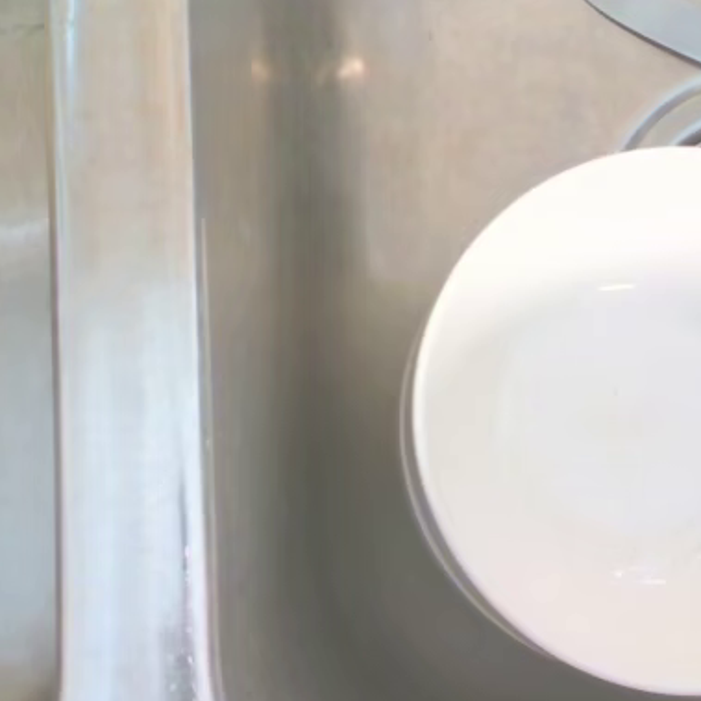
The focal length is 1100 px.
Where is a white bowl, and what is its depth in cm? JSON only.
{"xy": [685, 389], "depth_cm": 34.0}
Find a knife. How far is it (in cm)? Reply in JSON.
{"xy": [663, 19], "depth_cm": 44.5}
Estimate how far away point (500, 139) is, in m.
0.445
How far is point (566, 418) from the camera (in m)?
0.338
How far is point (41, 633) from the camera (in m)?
0.435
